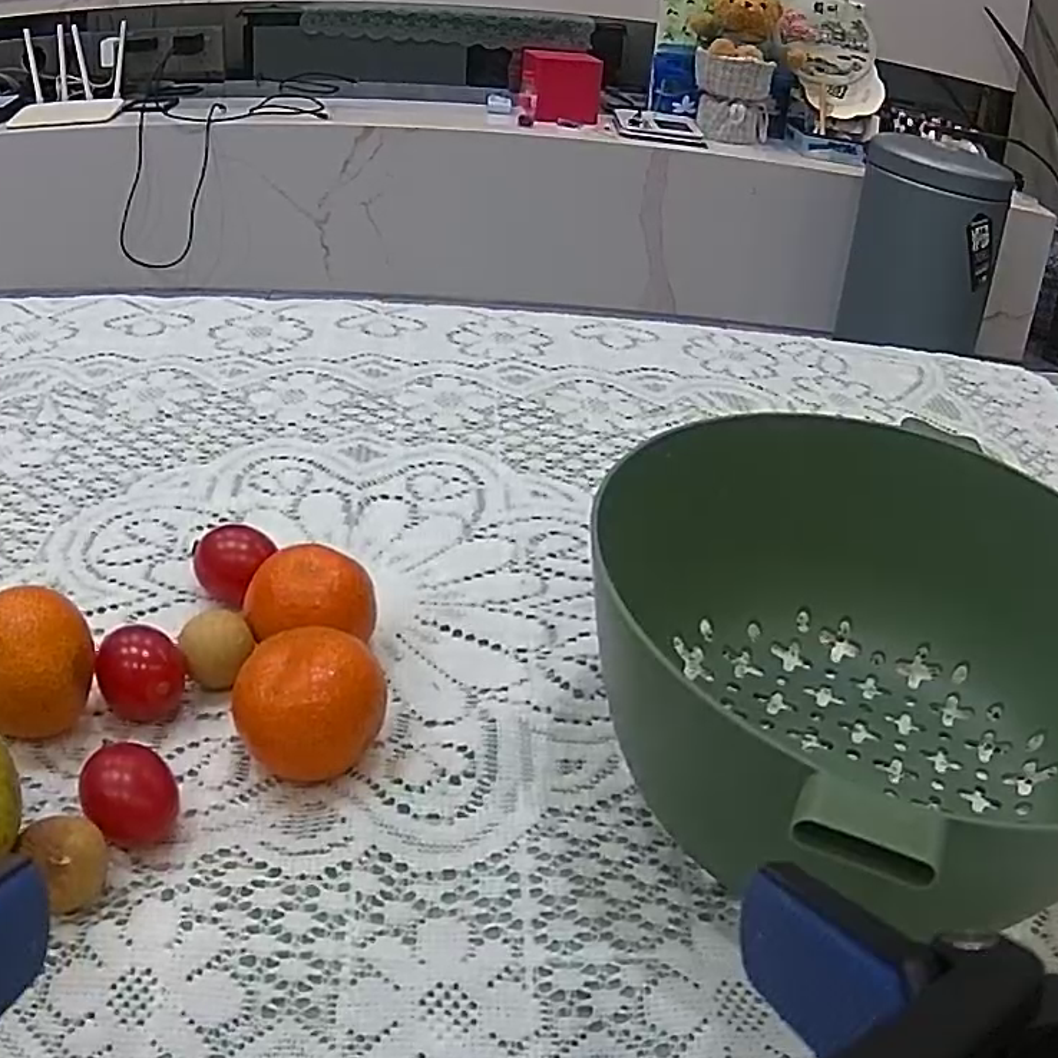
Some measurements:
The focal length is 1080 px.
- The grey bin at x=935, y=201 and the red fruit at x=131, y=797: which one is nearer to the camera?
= red fruit
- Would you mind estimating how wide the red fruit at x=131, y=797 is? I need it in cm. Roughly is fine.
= 3
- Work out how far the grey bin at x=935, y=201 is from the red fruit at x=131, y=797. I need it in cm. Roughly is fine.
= 159
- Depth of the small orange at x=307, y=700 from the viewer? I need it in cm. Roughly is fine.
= 31
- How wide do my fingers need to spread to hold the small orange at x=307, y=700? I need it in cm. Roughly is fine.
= 4
